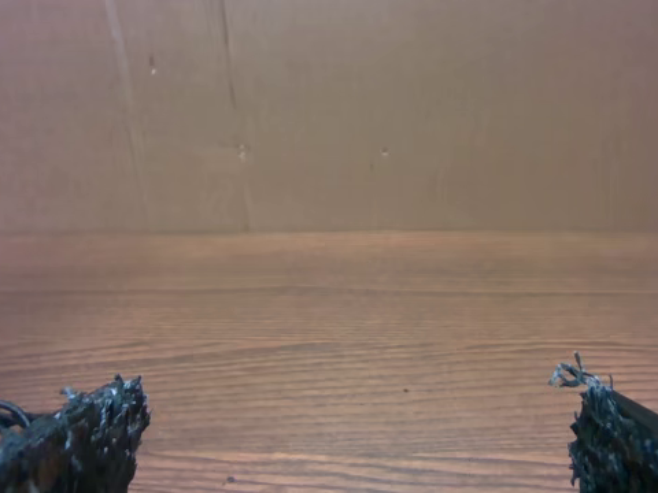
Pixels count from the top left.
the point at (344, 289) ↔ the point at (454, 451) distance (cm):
23
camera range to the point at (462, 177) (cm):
59
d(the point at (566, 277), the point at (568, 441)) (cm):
25
